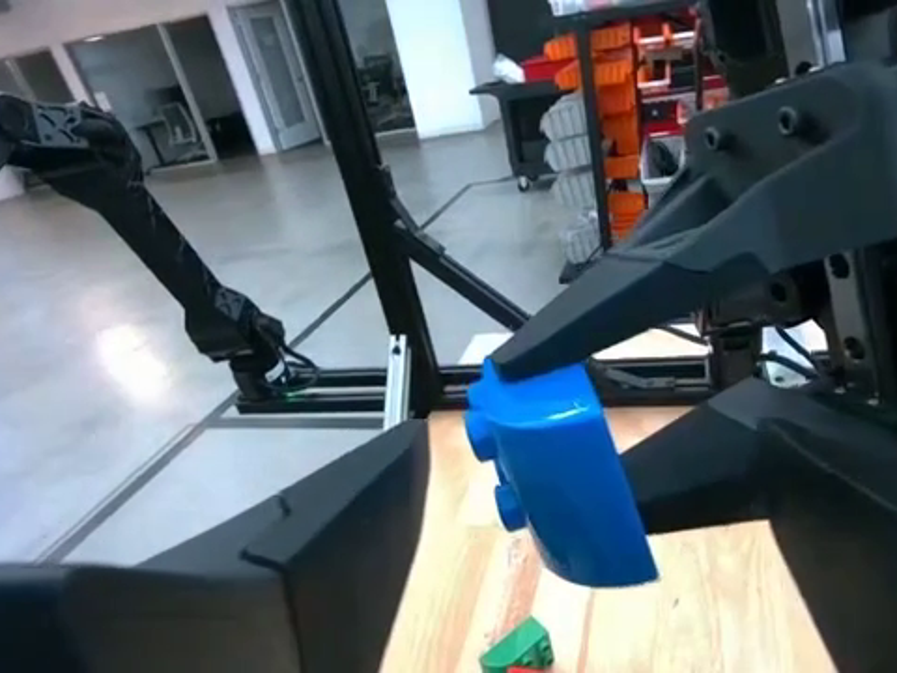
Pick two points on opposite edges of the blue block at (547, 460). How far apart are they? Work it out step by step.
Real size ≈ 3.6 cm
Endpoints: (520, 381), (592, 586)
Size in the image = √((592 − 520)² + (586 − 381)²) = 217 px
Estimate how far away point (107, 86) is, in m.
5.368
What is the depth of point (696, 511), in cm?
12.1
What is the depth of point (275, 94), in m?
5.913
